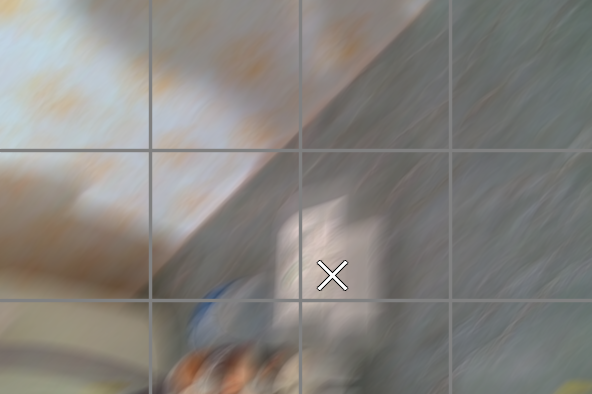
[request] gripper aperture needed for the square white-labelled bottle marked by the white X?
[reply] 8.9 cm
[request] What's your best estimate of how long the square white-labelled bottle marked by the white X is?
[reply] 15.9 cm
